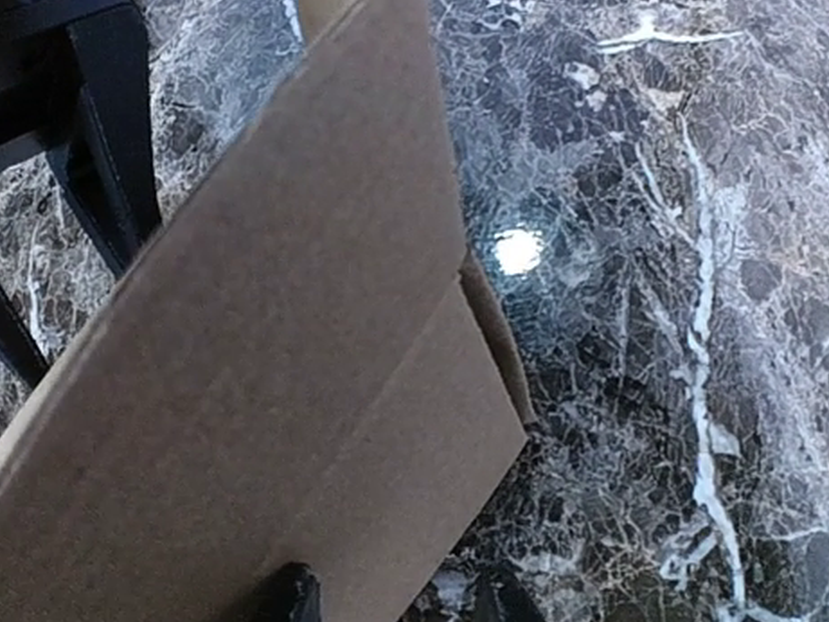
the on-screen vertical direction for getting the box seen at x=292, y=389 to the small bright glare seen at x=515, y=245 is up
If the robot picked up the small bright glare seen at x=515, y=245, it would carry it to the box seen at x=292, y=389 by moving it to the left in the frame.
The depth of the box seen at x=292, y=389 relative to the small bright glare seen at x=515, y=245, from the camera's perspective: closer.
